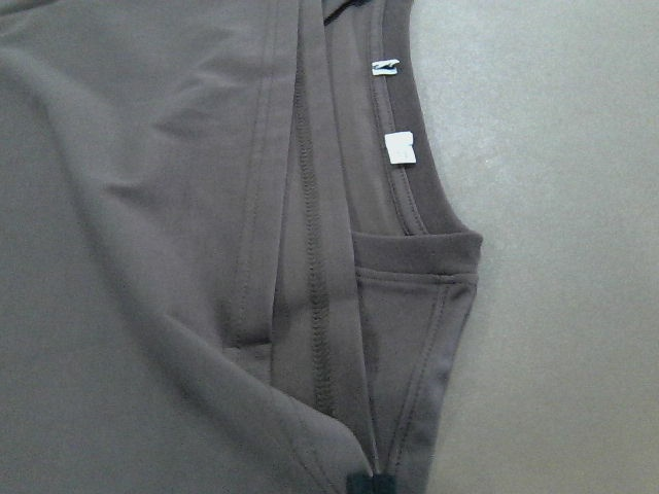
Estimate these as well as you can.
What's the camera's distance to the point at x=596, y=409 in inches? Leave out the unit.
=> 6.8
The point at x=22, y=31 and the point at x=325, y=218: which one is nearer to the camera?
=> point at x=325, y=218
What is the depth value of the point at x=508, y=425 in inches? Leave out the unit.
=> 6.9
